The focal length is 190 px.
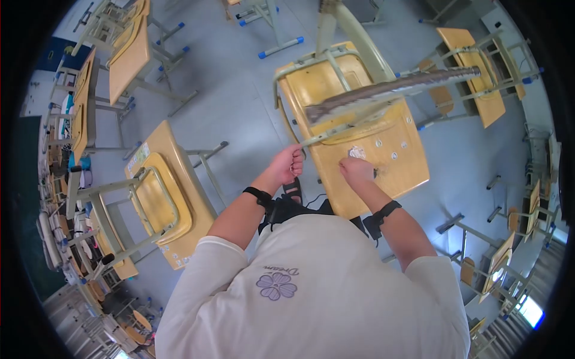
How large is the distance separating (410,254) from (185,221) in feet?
2.387

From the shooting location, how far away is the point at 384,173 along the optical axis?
57.4 cm

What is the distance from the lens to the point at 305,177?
1.409m

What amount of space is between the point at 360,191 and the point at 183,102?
5.429ft

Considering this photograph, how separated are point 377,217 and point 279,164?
0.947ft

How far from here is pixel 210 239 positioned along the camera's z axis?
0.312 meters

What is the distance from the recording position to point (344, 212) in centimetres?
61.2

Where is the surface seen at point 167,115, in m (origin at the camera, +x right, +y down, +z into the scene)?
(-1.184, -0.611, 1.351)

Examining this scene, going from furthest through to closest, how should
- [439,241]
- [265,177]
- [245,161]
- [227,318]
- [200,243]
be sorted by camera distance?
[439,241] > [245,161] > [265,177] > [200,243] > [227,318]

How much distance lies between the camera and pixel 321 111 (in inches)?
6.73

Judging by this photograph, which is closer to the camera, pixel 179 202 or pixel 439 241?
pixel 179 202

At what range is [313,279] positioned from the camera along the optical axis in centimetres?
21.5

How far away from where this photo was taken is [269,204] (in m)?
0.453

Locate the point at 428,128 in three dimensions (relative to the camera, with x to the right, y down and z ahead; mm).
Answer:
(1211, -470, 1287)

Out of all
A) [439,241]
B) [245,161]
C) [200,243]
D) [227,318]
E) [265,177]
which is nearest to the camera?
[227,318]

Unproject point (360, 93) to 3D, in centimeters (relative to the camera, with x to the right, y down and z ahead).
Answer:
(6.8, -8.9, 16.5)

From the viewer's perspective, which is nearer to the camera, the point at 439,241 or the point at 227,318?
the point at 227,318

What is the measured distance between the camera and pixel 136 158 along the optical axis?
618mm

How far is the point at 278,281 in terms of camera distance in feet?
0.680

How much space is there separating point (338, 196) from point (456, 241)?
2058 mm

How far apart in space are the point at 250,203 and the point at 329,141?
31.4 cm

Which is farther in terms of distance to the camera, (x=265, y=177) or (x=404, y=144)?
(x=404, y=144)

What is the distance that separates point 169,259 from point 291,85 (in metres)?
0.923
